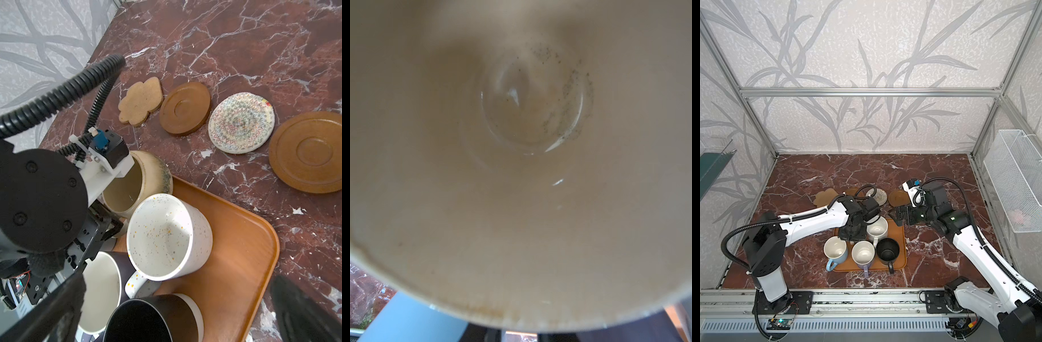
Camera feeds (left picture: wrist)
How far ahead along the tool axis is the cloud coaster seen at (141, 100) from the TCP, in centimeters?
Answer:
41.2
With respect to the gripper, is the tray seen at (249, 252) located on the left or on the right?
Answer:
right
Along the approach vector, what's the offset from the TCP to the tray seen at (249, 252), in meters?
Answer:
0.123
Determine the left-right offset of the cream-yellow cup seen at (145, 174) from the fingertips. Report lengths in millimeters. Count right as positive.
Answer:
-36
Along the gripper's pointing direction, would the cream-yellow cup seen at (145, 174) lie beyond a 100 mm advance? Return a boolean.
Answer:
True
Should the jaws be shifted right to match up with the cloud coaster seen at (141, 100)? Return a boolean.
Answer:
False
